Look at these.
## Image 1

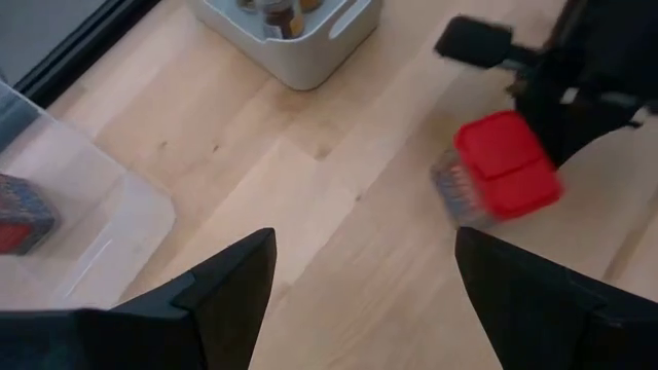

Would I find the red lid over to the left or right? Right
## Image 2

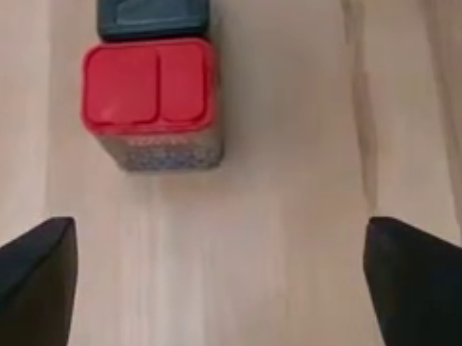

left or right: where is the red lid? Left
